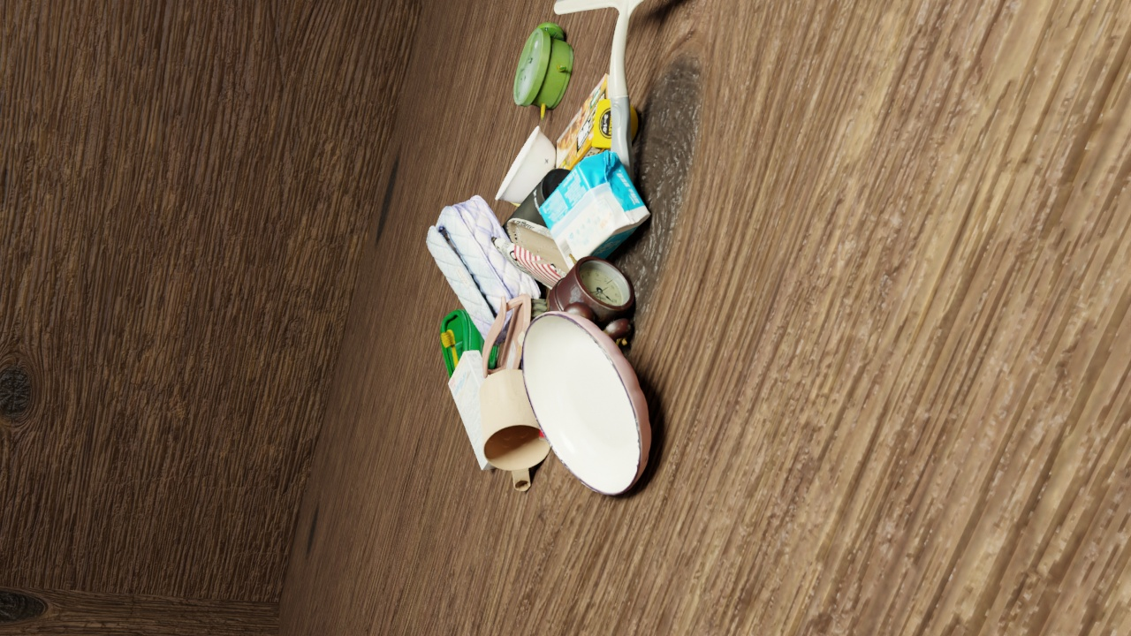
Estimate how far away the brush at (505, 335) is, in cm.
107.2
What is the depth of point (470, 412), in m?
1.169
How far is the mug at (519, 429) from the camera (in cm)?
104.2
